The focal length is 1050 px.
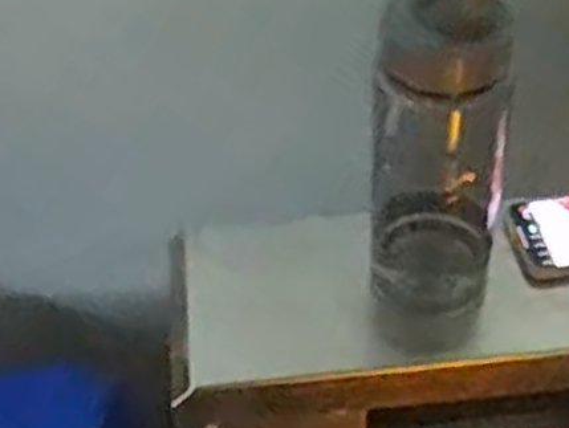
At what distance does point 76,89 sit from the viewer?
5.730 ft

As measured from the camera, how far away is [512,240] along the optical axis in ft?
2.63

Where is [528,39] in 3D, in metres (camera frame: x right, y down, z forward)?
(0.301, -0.216, 1.290)

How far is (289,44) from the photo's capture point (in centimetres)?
174.7

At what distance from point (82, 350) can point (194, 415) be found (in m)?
1.21

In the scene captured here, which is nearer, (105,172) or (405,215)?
(405,215)

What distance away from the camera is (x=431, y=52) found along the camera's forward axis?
63.9 centimetres

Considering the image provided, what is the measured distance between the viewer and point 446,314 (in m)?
0.78

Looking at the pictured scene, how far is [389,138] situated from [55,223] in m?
1.20

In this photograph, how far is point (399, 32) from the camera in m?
0.65

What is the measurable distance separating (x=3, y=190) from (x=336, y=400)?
114.0 centimetres

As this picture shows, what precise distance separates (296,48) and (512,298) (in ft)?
3.45

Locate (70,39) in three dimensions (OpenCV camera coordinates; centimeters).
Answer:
(-32.9, -27.0, 170.5)

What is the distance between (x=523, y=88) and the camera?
4.249ft

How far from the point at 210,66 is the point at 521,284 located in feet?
3.48

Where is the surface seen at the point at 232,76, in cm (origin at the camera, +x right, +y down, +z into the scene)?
(-8.2, -22.5, 176.6)

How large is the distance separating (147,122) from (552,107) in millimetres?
733

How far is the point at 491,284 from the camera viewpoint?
2.535ft

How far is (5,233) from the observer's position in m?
1.80
